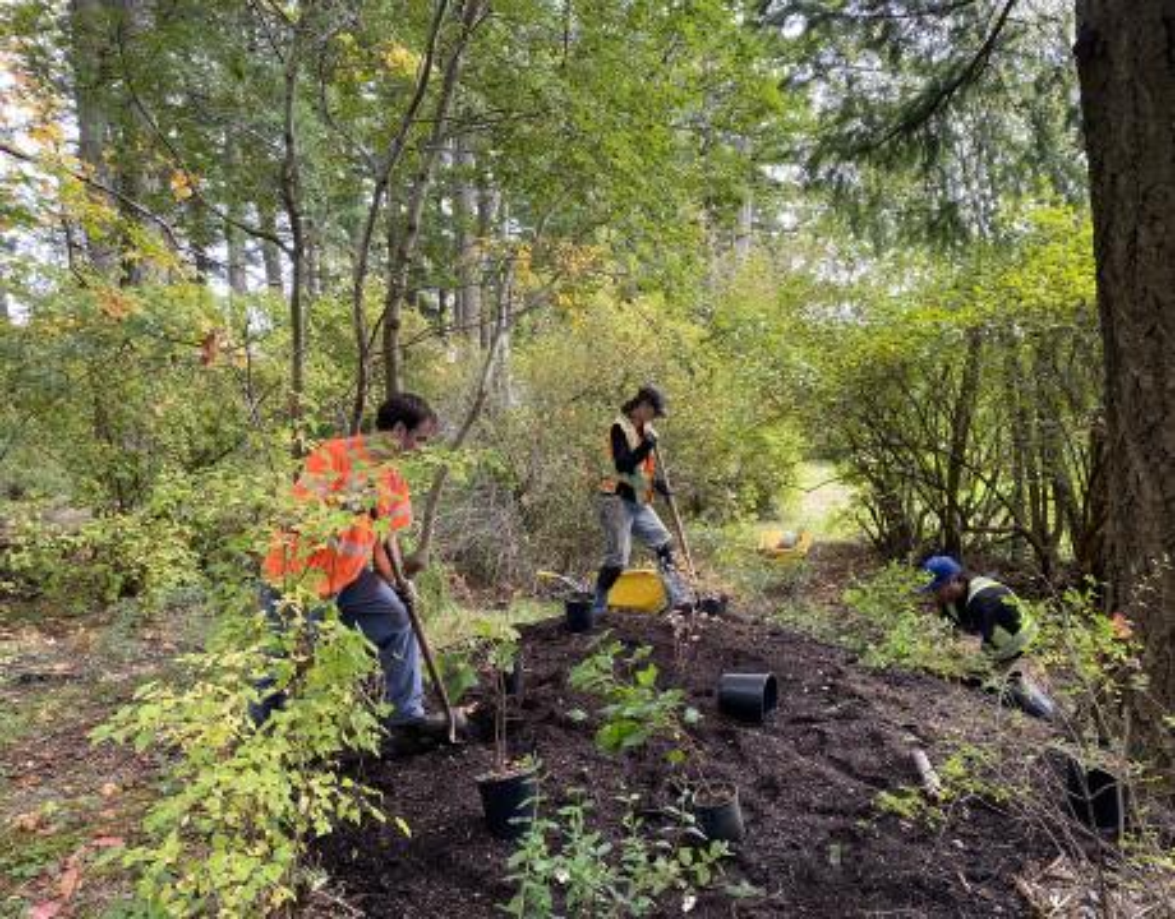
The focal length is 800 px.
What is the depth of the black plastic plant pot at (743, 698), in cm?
391.0
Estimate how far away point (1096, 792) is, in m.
3.012
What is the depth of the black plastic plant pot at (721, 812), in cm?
278.9
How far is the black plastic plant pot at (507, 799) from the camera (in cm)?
288.3
